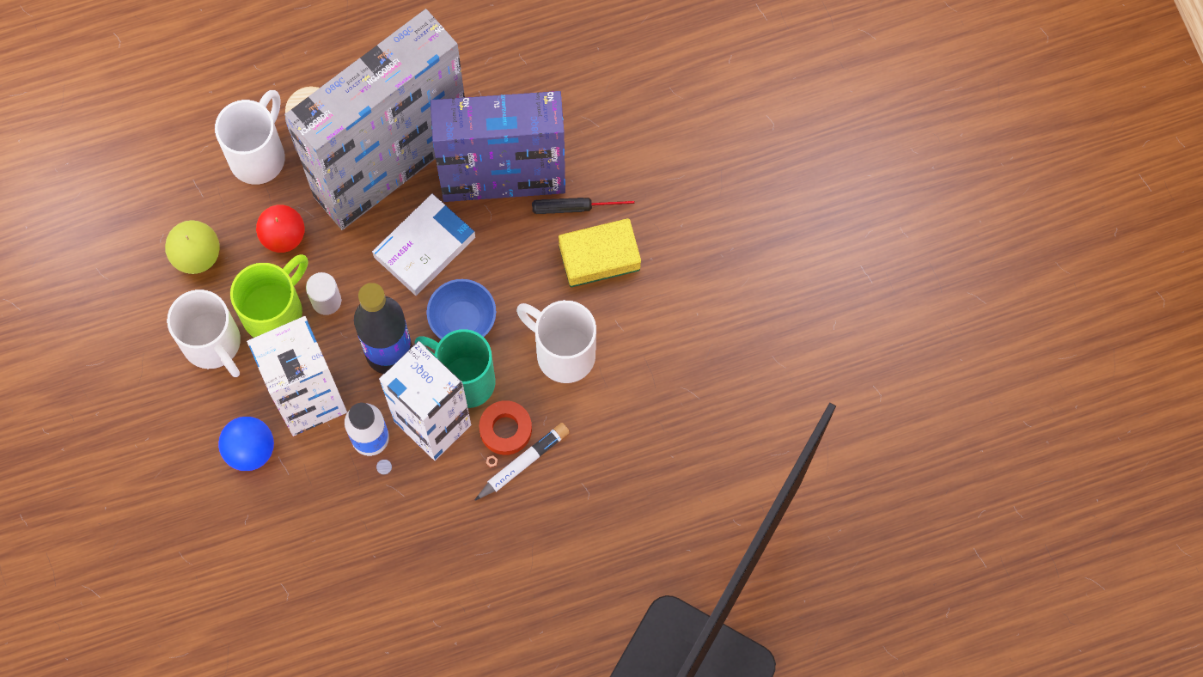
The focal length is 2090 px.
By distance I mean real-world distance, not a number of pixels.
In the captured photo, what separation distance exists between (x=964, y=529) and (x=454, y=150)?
0.777 metres

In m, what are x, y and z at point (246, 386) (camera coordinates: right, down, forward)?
(-0.444, 0.060, 2.614)

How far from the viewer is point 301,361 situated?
7.916ft

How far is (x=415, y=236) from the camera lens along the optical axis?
2646 mm

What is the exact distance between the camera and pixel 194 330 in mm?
2630

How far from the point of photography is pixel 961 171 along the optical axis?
106.48 inches

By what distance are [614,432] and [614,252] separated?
227 mm

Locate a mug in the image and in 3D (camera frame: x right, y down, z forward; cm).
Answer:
(267, 295), at (-42.2, -5.4, 264.4)

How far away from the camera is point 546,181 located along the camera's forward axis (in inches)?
104.13

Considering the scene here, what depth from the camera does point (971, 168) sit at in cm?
270.6

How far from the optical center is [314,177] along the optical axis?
2565mm

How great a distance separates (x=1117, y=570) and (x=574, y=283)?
2.485 ft

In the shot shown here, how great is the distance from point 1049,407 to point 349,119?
938mm

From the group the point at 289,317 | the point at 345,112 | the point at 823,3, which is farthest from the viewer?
the point at 823,3

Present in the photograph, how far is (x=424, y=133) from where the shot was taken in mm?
2604

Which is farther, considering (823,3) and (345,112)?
(823,3)

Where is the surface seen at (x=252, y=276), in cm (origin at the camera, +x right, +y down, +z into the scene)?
(-43.4, -7.7, 259.9)

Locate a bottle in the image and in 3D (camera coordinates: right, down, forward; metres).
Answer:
(366, 429), at (-0.281, 0.108, 2.500)

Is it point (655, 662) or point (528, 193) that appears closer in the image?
point (655, 662)
